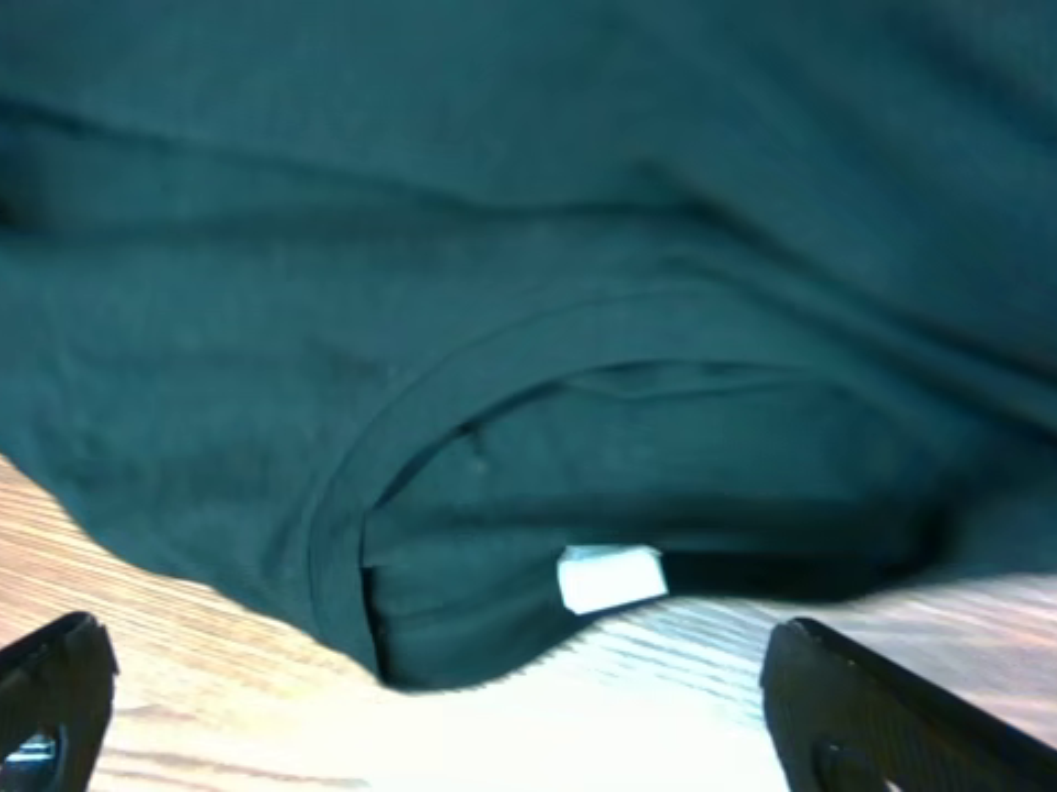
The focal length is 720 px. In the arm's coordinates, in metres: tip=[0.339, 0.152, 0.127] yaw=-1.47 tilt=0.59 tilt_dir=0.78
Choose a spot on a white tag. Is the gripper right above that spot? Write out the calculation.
White tag: at (611, 573)
Where the gripper would land: (610, 516)
Gap right in the picture: about 0.000 m
Gap up in the picture: about -0.017 m
Picture right, in the arm's axes = (cos(yaw), sin(yaw)) = (cos(-1.47), sin(-1.47)) = (0.101, -0.995)
Picture up, in the arm's axes = (-sin(yaw), cos(yaw)) = (0.995, 0.101)
Move = gap right * picture right + gap up * picture up = 0.000 * (0.101, -0.995) + (-0.017) * (0.995, 0.101) = (-0.017, -0.002) m
Target = tip + move = (0.339, 0.152) + (-0.017, -0.002) = (0.322, 0.150) m
Length of the move = sqrt((-0.017)^2 + (-0.002)^2) = 0.017 m
Lined up (within 0.02 m)? 0.017 < 0.02, so yes
